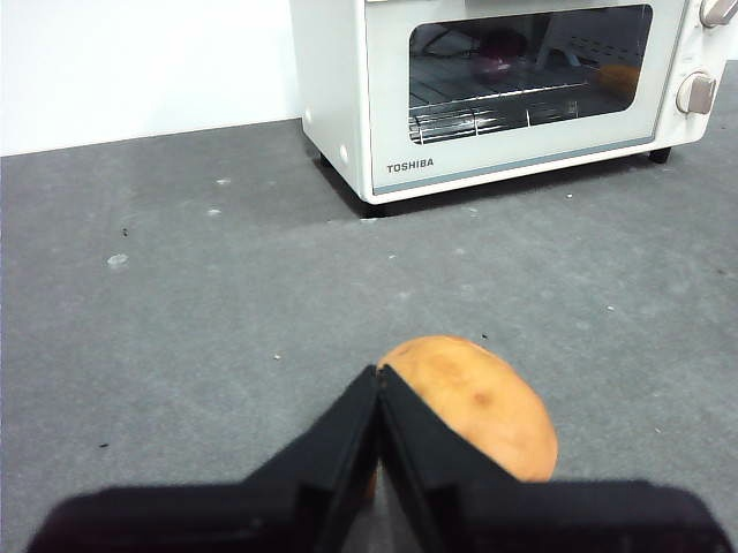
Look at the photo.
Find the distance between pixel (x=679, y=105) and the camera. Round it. Measured from the camera, pixel (x=679, y=105) is 19 inches away.
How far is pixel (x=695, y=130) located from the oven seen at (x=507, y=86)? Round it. From pixel (x=695, y=130) to the oven seen at (x=507, y=86) it is 9 inches.
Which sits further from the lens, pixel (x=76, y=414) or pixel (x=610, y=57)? Looking at pixel (x=610, y=57) and pixel (x=76, y=414), the one further back is pixel (x=610, y=57).
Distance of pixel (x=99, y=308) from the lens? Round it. The camera sees pixel (x=99, y=308) at a depth of 14 inches.
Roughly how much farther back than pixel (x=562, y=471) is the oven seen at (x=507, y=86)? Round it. Depth-wise, the oven seen at (x=507, y=86) exceeds pixel (x=562, y=471) by 7 inches.
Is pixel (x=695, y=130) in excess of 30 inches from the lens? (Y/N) N.
